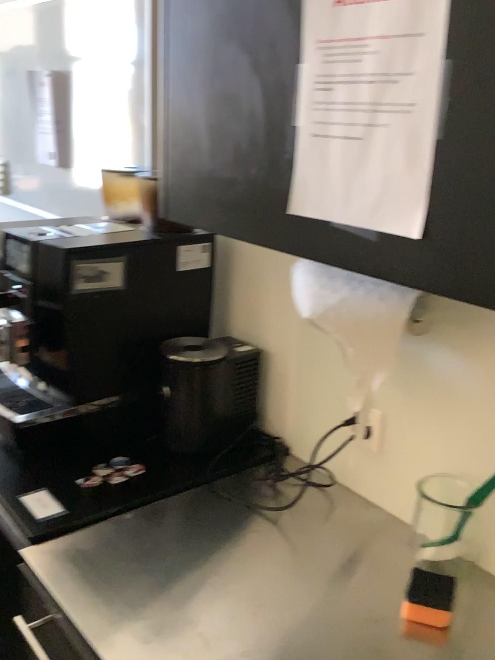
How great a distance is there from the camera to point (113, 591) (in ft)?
3.58

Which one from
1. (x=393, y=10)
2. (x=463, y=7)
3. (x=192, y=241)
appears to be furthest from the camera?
(x=192, y=241)

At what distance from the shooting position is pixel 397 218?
0.77 metres

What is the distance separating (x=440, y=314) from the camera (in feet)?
3.72

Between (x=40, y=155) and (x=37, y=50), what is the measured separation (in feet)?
1.16

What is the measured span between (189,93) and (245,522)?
750 mm

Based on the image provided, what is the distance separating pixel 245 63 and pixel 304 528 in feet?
2.68

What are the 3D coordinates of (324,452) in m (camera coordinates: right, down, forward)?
(0.16, 0.26, 1.50)

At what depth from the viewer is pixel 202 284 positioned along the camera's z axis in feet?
5.09

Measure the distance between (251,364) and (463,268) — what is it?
83 cm

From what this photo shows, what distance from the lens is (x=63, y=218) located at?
7.73 feet

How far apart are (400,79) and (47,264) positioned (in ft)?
2.76

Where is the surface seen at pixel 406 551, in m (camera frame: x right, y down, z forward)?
(0.28, 0.39, 1.27)

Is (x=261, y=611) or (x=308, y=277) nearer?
(x=261, y=611)

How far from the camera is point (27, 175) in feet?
8.49

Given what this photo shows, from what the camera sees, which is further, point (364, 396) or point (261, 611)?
point (364, 396)

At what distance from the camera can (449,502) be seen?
1237mm

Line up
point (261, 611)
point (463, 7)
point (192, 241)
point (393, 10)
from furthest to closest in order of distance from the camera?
point (192, 241) > point (261, 611) > point (393, 10) > point (463, 7)

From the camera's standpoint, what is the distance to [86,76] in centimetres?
206

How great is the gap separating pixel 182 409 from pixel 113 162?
0.86 meters

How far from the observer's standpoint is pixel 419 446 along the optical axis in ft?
4.18

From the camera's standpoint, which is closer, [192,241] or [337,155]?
[337,155]

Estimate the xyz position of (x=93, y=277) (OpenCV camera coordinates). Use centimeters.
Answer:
(-30, -10, 136)
